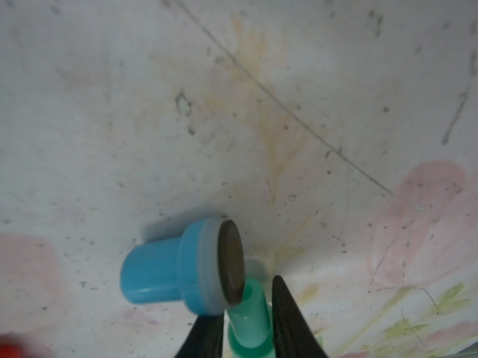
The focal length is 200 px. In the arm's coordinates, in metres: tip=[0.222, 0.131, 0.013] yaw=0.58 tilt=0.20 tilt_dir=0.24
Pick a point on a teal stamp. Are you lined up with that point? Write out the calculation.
Teal stamp: at (249, 318)
Going straight down, the gripper lands at: (247, 289)
Error right in the picture ≈ -0.002 m
Error up in the picture ≈ 0.004 m
Picture right, in the arm's axes = (cos(yaw), sin(yaw)) = (cos(0.58), sin(0.58)) = (0.836, 0.548)
Picture up, in the arm's axes = (-sin(yaw), cos(yaw)) = (-0.548, 0.836)
Move = error right × picture right + error up × picture up = -0.002 × (0.836, 0.548) + 0.004 × (-0.548, 0.836) = (-0.004, 0.002) m
New position = tip + move = (0.222, 0.131) + (-0.004, 0.002) = (0.218, 0.133) m
Distance to move = √((-0.004)² + 0.002²) = 0.004 m
Lined up (within 0.02 m)? 0.004 < 0.02, so yes
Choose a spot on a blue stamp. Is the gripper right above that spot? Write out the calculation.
Blue stamp: at (179, 272)
Going straight down, the gripper lands at: (247, 289)
Error right in the picture ≈ -0.023 m
Error up in the picture ≈ 0.042 m
Picture right, in the arm's axes = (cos(yaw), sin(yaw)) = (cos(0.58), sin(0.58)) = (0.836, 0.548)
Picture up, in the arm's axes = (-sin(yaw), cos(yaw)) = (-0.548, 0.836)
Move = error right × picture right + error up × picture up = -0.023 × (0.836, 0.548) + 0.042 × (-0.548, 0.836) = (-0.042, 0.023) m
New position = tip + move = (0.222, 0.131) + (-0.042, 0.023) = (0.180, 0.154) m
Distance to move = √((-0.042)² + 0.023²) = 0.048 m
Lined up (within 0.02 m)? 0.048 ≥ 0.02, so no
